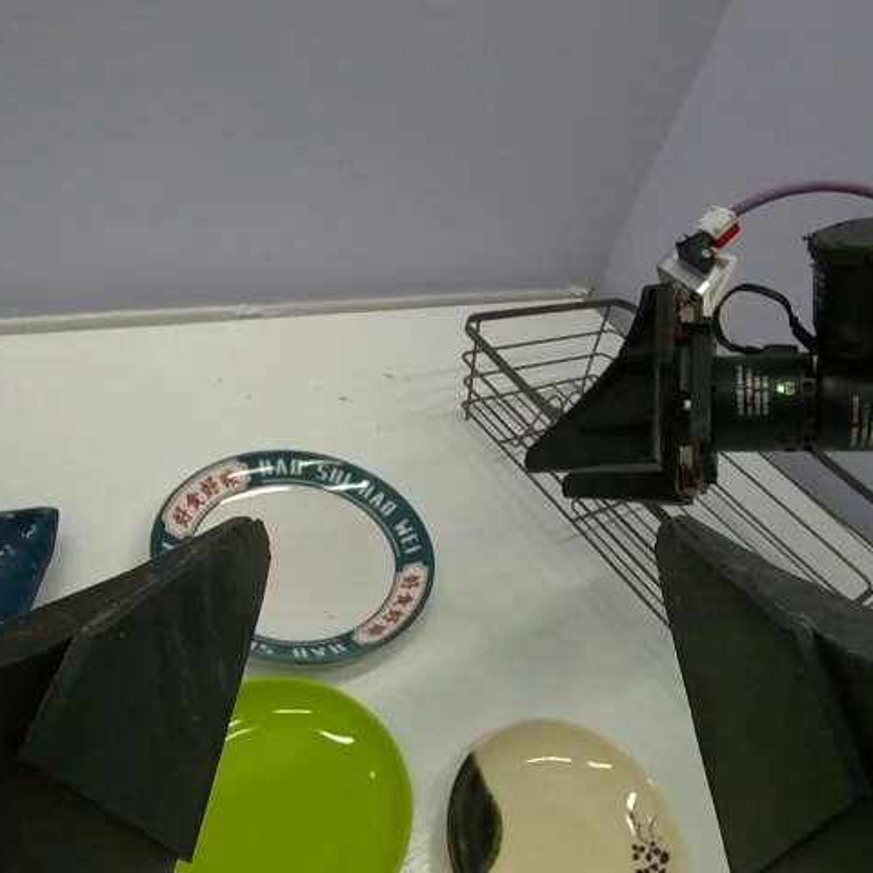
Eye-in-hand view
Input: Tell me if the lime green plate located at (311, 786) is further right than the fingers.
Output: No.
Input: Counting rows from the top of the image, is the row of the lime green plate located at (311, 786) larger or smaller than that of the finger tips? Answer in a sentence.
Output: The row number is larger for the lime green plate located at (311, 786).
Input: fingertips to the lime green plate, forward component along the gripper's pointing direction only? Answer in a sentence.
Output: Along the tool axis, the lime green plate sits beyond the tool tip by 2.2 cm.
